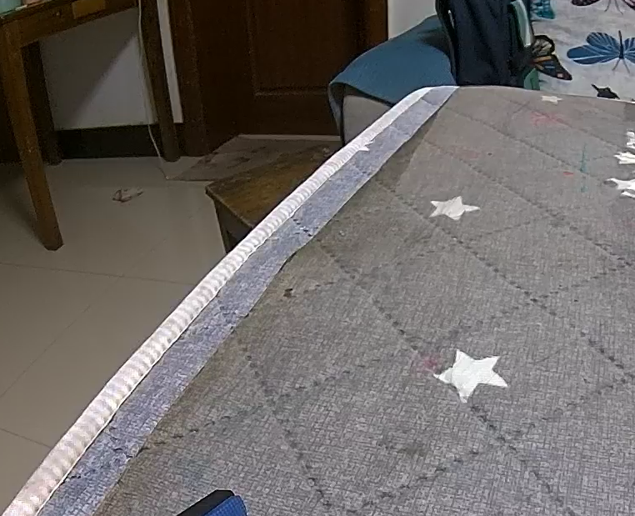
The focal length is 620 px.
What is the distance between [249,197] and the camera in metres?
1.035

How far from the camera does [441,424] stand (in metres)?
0.177

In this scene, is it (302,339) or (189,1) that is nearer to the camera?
(302,339)

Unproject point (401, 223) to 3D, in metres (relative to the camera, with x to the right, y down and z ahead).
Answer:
(0.039, -0.016, 0.295)

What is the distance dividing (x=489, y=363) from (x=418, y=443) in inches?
1.66

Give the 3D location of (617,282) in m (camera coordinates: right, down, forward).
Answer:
(0.120, 0.008, 0.233)

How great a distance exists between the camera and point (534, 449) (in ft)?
0.532

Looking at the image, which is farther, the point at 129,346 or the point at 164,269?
the point at 164,269

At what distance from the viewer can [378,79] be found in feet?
3.911

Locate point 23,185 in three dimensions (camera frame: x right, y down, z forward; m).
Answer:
(-1.282, -0.348, 2.487)

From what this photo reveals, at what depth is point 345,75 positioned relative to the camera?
1220 millimetres

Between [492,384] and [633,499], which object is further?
[492,384]

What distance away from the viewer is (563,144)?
38.0 cm

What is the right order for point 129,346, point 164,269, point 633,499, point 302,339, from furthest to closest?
point 164,269
point 129,346
point 302,339
point 633,499

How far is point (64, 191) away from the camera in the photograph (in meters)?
2.321

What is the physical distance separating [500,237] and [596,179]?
0.097 m

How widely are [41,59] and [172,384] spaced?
8.916 ft

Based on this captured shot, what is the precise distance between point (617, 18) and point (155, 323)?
4.475 ft

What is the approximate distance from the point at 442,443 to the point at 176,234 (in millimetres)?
1744

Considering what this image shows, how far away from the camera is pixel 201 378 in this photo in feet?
0.688

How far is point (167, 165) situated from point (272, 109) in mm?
464

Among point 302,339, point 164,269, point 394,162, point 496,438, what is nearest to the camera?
point 496,438

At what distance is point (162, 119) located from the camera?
2.358 meters
